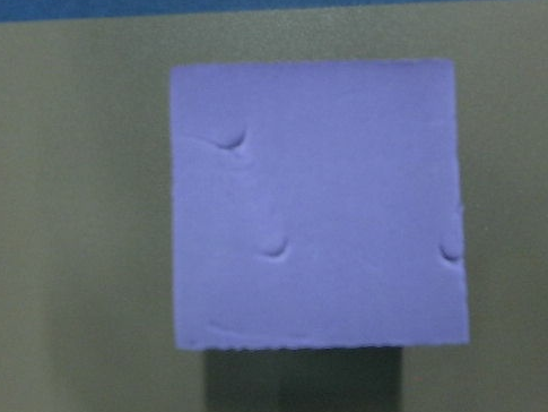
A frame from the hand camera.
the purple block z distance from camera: 10.9 centimeters
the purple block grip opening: 6.0 centimeters
